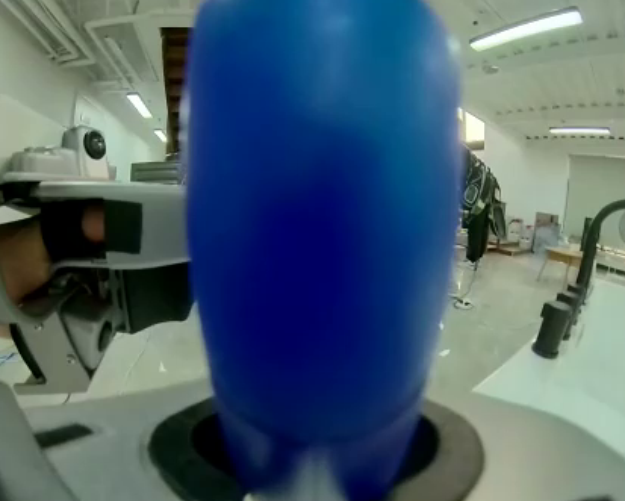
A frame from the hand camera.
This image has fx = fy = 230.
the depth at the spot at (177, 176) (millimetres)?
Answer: 1914 mm from the camera.
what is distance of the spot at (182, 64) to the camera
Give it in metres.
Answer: 2.129 m.
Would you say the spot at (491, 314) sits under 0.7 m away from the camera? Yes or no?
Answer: no
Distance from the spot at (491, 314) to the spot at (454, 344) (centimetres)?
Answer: ~67.6 cm
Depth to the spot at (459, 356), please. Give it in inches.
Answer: Depth: 43.4 in.
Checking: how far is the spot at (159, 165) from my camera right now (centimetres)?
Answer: 180.9 cm or so.
